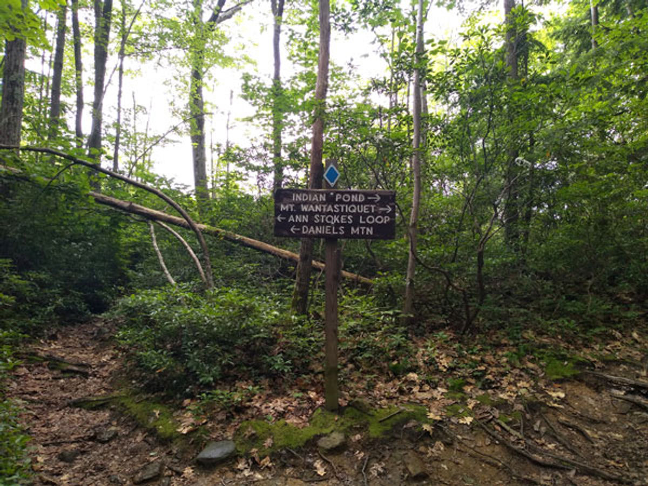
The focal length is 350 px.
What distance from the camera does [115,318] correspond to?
8102 mm

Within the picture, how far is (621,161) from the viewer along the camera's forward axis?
6141 mm

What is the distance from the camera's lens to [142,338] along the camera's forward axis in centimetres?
568

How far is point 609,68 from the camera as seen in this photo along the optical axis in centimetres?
625

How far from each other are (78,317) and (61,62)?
10694 millimetres

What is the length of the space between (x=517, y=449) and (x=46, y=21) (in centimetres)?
1913

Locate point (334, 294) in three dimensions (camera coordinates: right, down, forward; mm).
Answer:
(133, 644, 4379)

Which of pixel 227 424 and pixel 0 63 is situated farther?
pixel 0 63

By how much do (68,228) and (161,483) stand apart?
23.3 feet

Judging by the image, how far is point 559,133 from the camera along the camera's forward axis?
5.50m

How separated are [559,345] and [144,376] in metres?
6.64

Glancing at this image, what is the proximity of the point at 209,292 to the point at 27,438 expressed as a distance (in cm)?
325

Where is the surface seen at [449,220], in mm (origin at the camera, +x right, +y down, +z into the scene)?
(2719, -497, 7520)

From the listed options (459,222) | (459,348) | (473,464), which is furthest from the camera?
(459,222)

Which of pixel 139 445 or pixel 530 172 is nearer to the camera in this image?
pixel 139 445

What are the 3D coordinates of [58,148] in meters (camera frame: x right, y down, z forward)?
(-6.50, -2.32, 8.48)

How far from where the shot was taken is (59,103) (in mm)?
13055

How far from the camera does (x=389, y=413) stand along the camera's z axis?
4.29 meters

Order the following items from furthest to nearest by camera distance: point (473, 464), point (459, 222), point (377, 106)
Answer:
1. point (377, 106)
2. point (459, 222)
3. point (473, 464)

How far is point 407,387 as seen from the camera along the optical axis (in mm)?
4918

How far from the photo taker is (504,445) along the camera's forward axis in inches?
152

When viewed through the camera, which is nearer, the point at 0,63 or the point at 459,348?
the point at 459,348

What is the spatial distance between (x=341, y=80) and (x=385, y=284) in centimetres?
825
